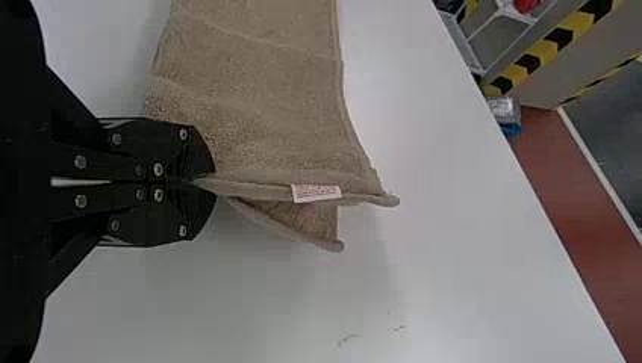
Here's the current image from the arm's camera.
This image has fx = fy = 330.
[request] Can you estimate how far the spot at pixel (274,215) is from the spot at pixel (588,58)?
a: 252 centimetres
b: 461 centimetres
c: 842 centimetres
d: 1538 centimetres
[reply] a
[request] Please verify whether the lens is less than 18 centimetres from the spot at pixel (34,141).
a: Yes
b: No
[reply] a
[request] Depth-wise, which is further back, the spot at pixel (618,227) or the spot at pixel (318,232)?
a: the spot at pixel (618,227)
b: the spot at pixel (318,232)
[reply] a
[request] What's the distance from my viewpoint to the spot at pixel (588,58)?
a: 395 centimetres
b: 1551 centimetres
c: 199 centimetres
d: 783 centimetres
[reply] c
